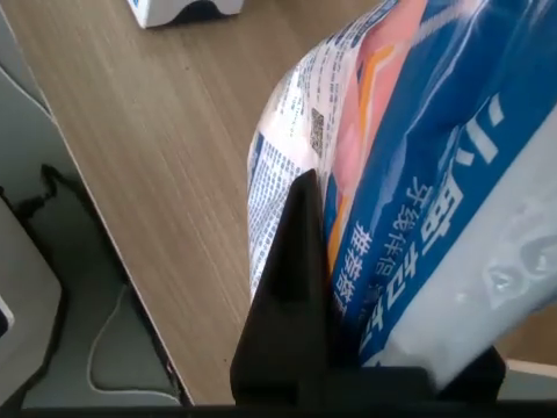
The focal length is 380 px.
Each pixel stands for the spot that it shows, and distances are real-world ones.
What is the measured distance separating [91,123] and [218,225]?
0.14 metres

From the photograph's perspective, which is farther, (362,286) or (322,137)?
(322,137)

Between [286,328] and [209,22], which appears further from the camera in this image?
[209,22]

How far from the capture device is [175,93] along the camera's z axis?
38.2 centimetres

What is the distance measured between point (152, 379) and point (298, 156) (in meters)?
1.04

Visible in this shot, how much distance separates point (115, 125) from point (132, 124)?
0.01m

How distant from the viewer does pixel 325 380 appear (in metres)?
0.06

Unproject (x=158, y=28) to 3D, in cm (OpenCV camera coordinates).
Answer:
(-12.2, -18.4, 39.1)

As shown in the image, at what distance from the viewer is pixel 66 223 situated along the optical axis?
0.98 meters

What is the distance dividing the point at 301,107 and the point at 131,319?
1.02m

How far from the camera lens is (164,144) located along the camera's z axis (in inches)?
14.39

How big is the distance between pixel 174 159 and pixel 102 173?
6.3 centimetres

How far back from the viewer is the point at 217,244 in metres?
0.36

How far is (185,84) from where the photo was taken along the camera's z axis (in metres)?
0.39

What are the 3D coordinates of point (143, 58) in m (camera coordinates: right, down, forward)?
(-0.132, -0.148, 0.377)

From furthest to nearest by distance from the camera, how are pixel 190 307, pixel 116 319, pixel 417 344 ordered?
1. pixel 116 319
2. pixel 190 307
3. pixel 417 344

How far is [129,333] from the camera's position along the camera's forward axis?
1006mm

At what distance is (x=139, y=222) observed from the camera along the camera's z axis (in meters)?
0.34

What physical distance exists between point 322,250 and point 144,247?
0.29m

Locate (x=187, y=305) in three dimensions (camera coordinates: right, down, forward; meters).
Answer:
(-0.081, 0.086, 0.344)

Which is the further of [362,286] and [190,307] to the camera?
[190,307]

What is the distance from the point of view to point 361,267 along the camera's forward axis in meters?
0.07

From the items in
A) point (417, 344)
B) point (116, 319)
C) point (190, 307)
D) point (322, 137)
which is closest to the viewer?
point (417, 344)
